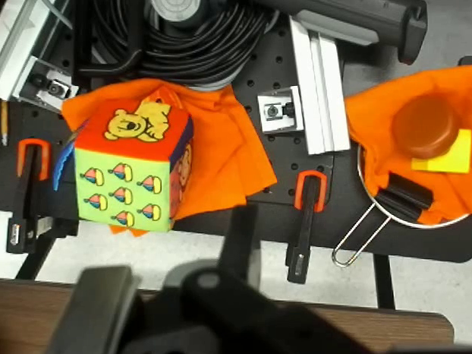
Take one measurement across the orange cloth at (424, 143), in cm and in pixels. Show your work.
Physical size ≈ 14.7 cm
Endpoints: (417, 73), (433, 223)
Apparent size = sqrt((433 - 417)^2 + (223 - 73)^2) = 151 px
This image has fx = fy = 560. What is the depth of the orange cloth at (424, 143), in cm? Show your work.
Depth = focal length * physical size / apparent size = 560 * 14.7 / 151 = 54.5 cm
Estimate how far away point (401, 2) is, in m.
0.449
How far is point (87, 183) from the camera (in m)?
0.443
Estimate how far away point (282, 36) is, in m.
0.532
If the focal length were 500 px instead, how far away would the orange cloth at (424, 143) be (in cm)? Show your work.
Depth = focal length * physical size / apparent size = 500 * 14.7 / 151 = 48.7 cm
